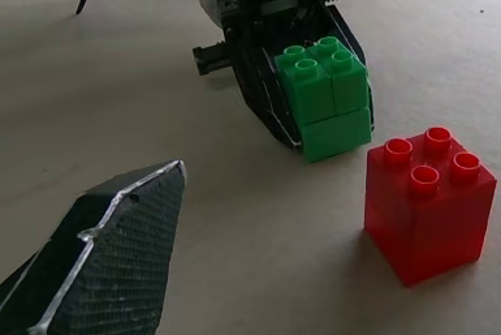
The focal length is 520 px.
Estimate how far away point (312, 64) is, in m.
0.211
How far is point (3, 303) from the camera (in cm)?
6.0
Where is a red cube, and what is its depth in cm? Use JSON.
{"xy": [430, 189], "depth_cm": 15.5}
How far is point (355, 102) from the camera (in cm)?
21.7
